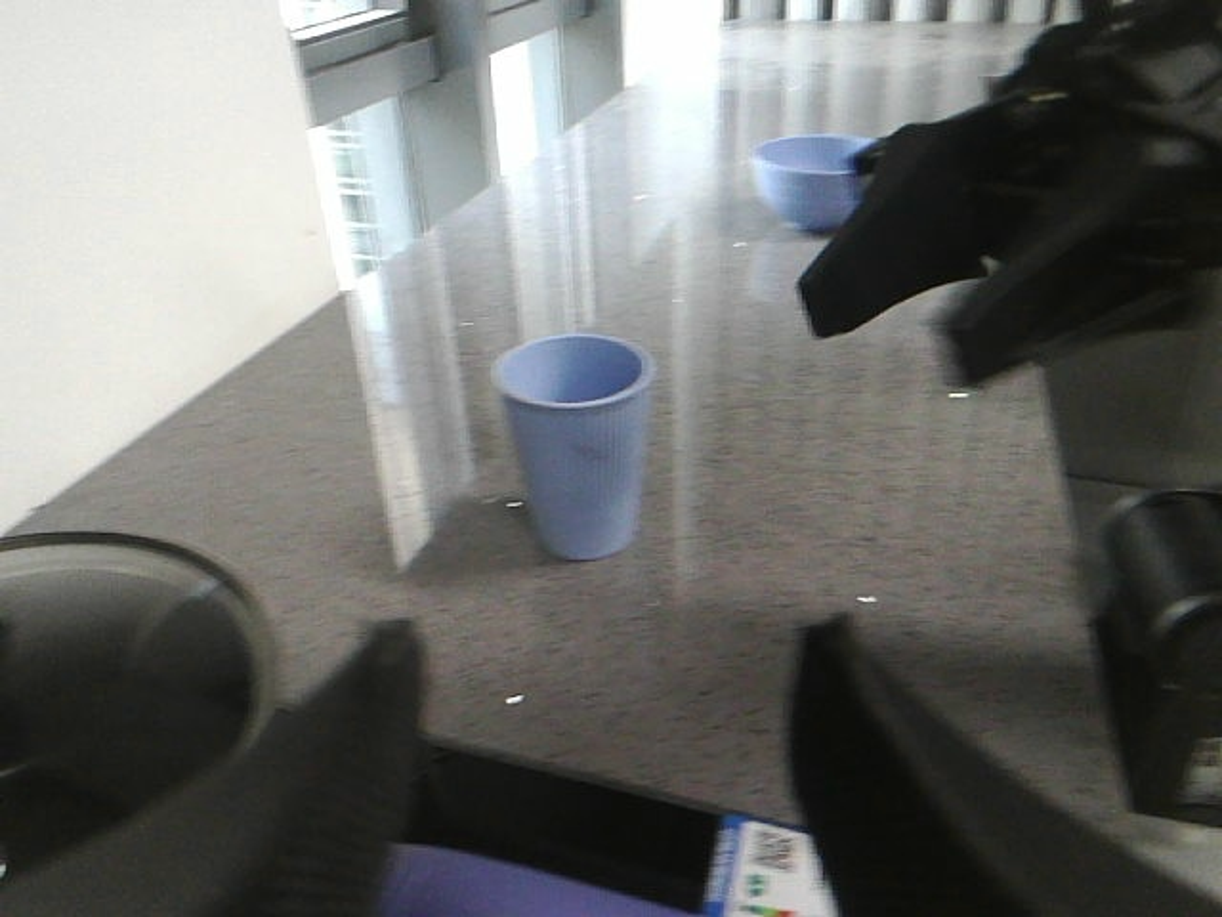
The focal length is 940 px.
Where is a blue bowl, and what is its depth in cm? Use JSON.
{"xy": [812, 176], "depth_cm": 91.6}
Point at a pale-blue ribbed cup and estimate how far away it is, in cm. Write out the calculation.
Position in the image: (575, 446)
Endpoints: (572, 335), (572, 560)
Apparent span = 560 - 335 = 225 px
Real span ≈ 12.7 cm
Distance = focal length * real span / apparent span = 940 * 12.7 / 225 = 53.1 cm
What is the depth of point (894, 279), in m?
0.314
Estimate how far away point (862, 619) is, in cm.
48.0
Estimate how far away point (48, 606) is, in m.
0.292
